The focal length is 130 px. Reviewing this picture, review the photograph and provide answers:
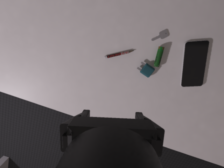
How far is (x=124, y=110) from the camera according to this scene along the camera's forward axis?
20.16 inches

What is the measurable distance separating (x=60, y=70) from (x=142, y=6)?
349 mm

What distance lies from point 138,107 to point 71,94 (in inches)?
10.44

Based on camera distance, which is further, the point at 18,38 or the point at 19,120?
the point at 19,120

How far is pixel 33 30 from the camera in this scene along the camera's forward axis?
1.448 feet

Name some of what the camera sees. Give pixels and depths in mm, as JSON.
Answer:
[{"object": "pen", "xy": [118, 54], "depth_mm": 436}, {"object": "charger", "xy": [146, 69], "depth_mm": 438}, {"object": "battery", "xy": [159, 56], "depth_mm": 420}, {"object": "phone", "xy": [193, 63], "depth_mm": 427}, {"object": "key", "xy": [161, 35], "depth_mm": 413}]

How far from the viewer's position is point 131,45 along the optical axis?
43.3 centimetres

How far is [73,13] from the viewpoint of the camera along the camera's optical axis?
0.415 meters

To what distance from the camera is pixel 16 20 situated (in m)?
0.435

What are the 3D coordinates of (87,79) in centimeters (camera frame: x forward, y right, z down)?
(48.2, -9.0, -1.9)

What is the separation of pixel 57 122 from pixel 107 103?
1147 millimetres

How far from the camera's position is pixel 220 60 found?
1.396ft

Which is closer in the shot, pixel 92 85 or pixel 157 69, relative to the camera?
pixel 157 69

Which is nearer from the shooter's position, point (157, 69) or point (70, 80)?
point (157, 69)

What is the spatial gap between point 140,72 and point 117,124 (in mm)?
368

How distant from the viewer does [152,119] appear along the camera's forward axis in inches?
20.31

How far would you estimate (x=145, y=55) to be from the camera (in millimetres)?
439

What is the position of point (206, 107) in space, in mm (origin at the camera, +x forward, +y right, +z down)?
(481, 347, 85)
